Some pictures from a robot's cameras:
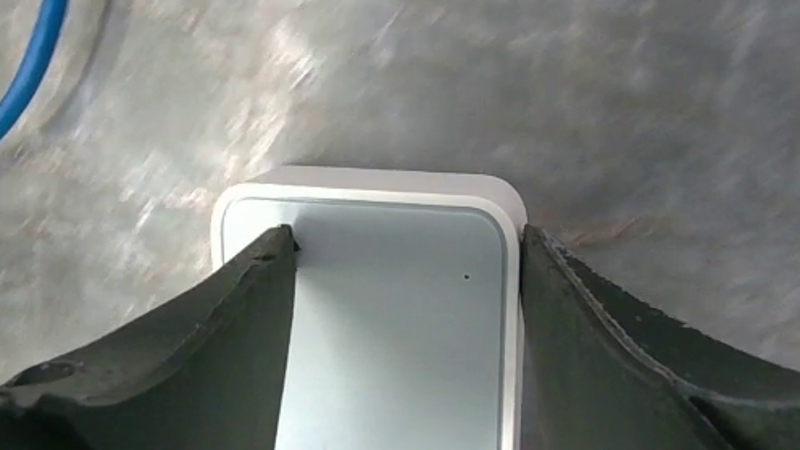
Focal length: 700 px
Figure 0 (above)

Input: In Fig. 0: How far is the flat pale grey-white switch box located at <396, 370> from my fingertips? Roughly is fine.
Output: 0.03 meters
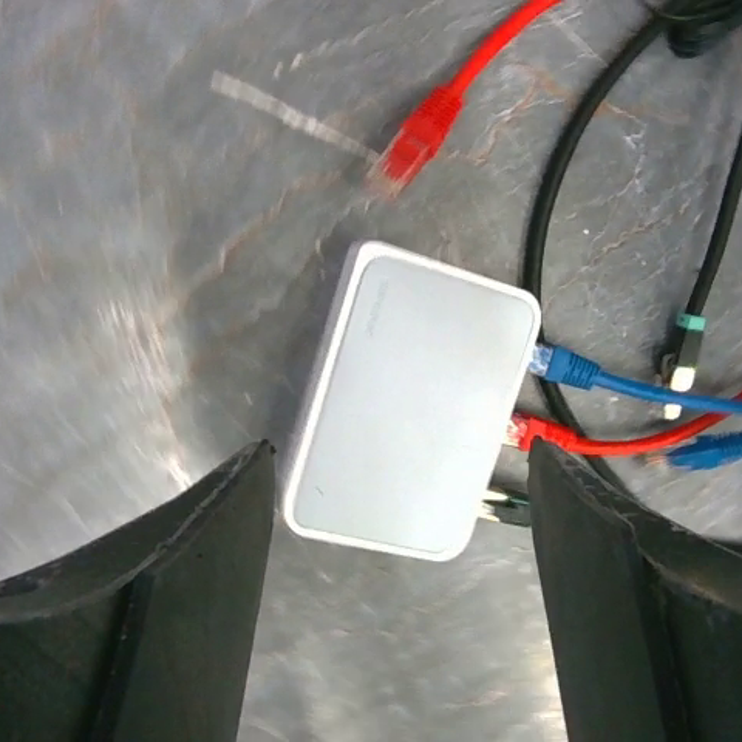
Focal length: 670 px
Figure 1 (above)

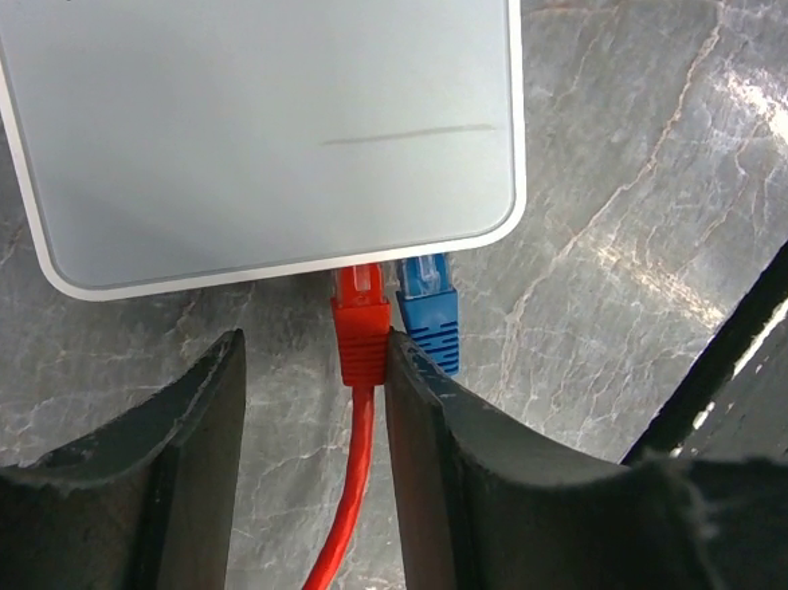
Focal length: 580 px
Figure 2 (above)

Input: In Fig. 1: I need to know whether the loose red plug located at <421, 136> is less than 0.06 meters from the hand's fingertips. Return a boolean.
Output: false
